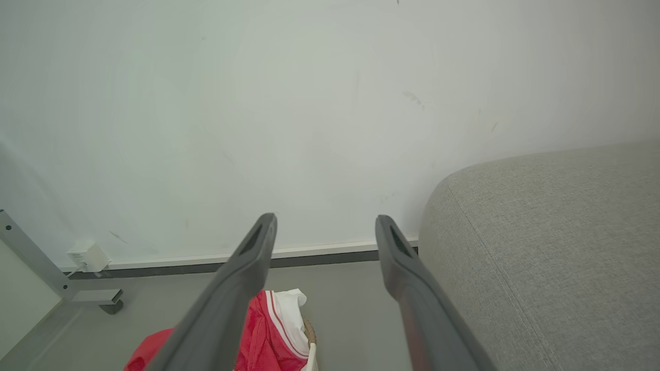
camera range to the spot at x=322, y=81 (mm)	486
nearest pick (the spot at x=174, y=46, the spot at x=476, y=300)	spot at x=476, y=300
estimated depth of the spot at x=294, y=39 (mm)	451
depth to the spot at x=191, y=40 (mm)	465
range to the spot at x=62, y=190 (mm)	689
camera depth of the spot at x=446, y=216 (mm)	372
